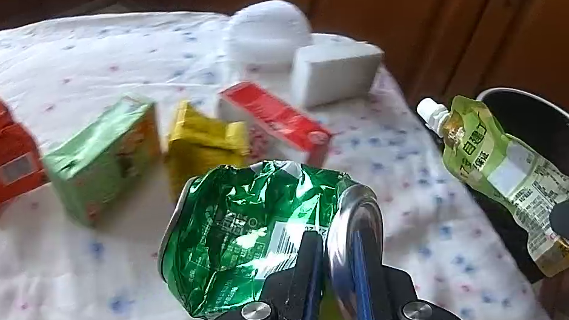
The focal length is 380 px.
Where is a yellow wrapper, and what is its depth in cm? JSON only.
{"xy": [200, 141], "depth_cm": 21.8}
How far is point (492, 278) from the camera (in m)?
0.242
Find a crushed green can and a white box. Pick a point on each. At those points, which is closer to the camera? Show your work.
Crushed green can: pixel (243, 232), depth ≈ 12.5 cm
White box: pixel (334, 74), depth ≈ 32.0 cm
Comparison: 12.5 < 32.0
Closer to the camera: crushed green can
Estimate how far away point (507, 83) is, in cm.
72.9
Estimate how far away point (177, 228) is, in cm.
12.7
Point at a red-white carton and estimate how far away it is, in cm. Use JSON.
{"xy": [273, 123], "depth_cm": 24.6}
